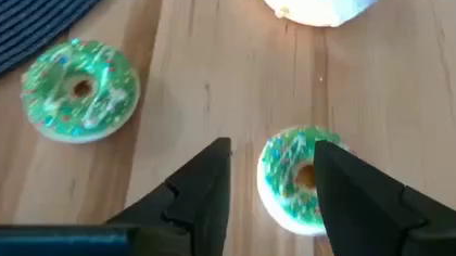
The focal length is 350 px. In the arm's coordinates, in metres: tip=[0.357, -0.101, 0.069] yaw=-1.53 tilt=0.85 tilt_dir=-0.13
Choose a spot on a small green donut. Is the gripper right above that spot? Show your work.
Small green donut: pixel (294, 181)
Spot straight below the gripper: (243, 201)
Error right in the picture ≈ 0.019 m
Error up in the picture ≈ 0.005 m
Picture right, in the arm's axes = (cos(yaw), sin(yaw)) = (cos(-1.53), sin(-1.53)) = (0.041, -0.999)
Picture up, in the arm's axes = (-sin(yaw), cos(yaw)) = (0.999, 0.041)
Move = error right × picture right + error up × picture up = 0.019 × (0.041, -0.999) + 0.005 × (0.999, 0.041) = (0.006, -0.019) m
Goal = tip + move = (0.357, -0.101) + (0.006, -0.019) = (0.363, -0.120) m
Length of the move = √(0.006² + (-0.019)²) = 0.01992 m
Lined up (within 0.02 m)? 0.01992 < 0.02, so yes
